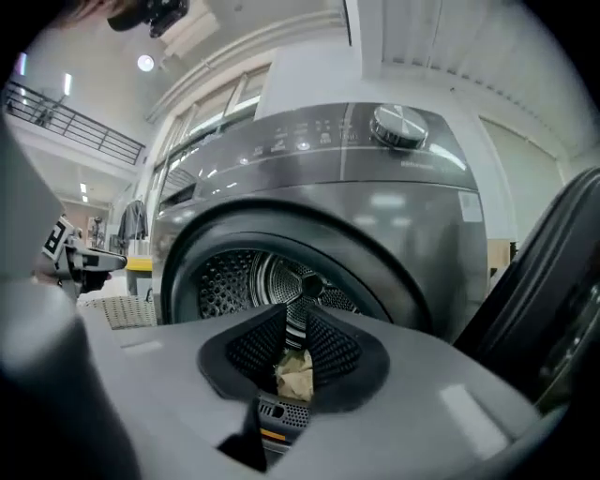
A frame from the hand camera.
How far away does the spot at pixel x=170, y=300 sit from the point where this was shot, in centimeters? No need to be exact.

21 cm

Which object, the spot at pixel x=183, y=255 or the spot at pixel x=357, y=148, has more distance to the camera?

the spot at pixel x=183, y=255

Give the depth of the spot at pixel x=197, y=290 relative to the camera. (in centimeters) No need to be exact.

26 cm

In this picture, how far from the camera is the spot at pixel x=302, y=256, in centimeters? No need to be exact.

14 cm

Tell me the distance from the camera to the spot at pixel x=329, y=116. (in centimeters) No need to be exact.

13 cm

